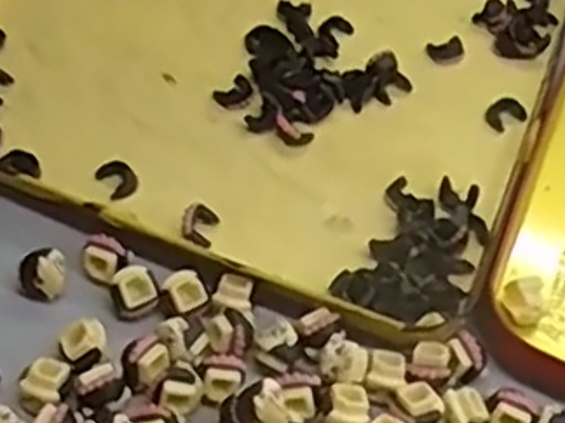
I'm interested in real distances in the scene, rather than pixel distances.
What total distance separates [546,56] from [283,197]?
0.142 m

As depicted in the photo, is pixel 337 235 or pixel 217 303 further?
pixel 337 235

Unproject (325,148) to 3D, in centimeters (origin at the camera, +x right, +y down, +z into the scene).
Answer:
(1.7, -2.5, 39.5)

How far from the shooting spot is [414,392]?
1.069 ft

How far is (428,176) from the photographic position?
388mm

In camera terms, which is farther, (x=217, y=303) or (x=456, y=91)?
(x=456, y=91)

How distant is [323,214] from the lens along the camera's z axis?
374mm

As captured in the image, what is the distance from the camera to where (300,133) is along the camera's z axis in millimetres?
395

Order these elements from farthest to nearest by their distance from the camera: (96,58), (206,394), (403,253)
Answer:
(96,58)
(403,253)
(206,394)

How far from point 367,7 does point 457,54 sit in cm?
4.9

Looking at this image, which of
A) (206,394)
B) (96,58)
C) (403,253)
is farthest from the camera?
(96,58)

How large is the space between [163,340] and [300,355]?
0.152ft

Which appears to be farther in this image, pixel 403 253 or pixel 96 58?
pixel 96 58

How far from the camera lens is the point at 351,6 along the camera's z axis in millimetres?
450

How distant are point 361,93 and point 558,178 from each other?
8.7cm

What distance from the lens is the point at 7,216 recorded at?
13.95 inches

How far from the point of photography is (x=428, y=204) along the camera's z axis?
37.7 cm

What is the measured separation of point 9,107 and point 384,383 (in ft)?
0.602

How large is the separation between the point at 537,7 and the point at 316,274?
18.4 centimetres

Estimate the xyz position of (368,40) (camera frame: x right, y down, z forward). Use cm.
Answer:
(3.9, -7.7, 43.8)

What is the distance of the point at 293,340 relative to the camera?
12.94 inches

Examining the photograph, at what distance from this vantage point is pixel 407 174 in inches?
15.18

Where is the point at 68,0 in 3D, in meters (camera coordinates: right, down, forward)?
(-0.095, -0.094, 0.432)
